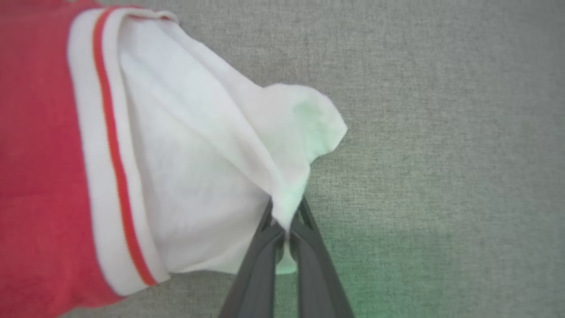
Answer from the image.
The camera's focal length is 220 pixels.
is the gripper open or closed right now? it looks closed, with its tips pinching a bit of white cloth.
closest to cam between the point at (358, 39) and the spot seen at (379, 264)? the spot seen at (379, 264)
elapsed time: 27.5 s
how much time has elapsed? 27.5 seconds have elapsed.
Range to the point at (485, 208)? roughly 0.102 m
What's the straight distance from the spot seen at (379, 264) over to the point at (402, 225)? roughly 0.020 m
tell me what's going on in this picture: a dark gripper reaching in from the bottom is pinching a piece of white cloth. the cloth is next to a red section with a white band and a red stripe, all lying on a grey woven-looking surface. there's a faint green tinge toward the lower right.
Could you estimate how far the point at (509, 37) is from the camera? roughly 0.129 m
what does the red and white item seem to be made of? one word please fabric
